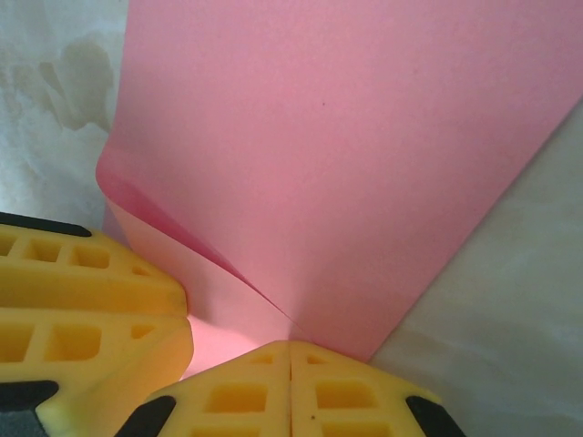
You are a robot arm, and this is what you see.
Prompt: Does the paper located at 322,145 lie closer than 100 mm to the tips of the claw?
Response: Yep

